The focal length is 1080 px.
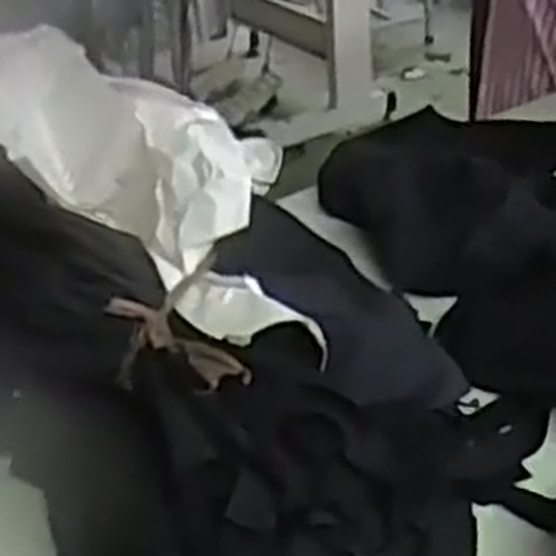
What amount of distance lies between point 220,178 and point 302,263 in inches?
3.14

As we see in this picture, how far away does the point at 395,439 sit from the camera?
0.715 metres

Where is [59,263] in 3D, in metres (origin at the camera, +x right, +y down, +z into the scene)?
(-0.141, -0.009, 0.709)

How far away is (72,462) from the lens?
0.752 metres

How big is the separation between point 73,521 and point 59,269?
0.574ft

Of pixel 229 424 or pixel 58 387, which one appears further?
pixel 58 387

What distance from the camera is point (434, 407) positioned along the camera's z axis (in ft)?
2.376

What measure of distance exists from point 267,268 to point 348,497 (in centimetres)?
16.5

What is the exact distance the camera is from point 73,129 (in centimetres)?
77.3

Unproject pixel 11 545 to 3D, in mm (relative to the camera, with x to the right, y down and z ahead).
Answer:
(-186, 187, 750)

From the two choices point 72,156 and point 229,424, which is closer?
point 229,424

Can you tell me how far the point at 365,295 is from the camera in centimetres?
75.5

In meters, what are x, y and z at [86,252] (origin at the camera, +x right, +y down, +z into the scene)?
(-0.123, -0.016, 0.706)

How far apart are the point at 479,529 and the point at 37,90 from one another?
433 millimetres

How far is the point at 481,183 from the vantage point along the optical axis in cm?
99.5

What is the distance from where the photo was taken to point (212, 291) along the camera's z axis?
720 millimetres

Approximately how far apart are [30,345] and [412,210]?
39.2 centimetres

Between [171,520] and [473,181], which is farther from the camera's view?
[473,181]

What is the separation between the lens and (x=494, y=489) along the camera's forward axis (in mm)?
746

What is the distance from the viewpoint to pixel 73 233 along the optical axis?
706 mm

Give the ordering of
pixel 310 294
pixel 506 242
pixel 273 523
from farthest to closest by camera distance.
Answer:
pixel 506 242 → pixel 310 294 → pixel 273 523

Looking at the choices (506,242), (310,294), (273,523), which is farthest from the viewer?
(506,242)

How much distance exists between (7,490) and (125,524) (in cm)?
13.3
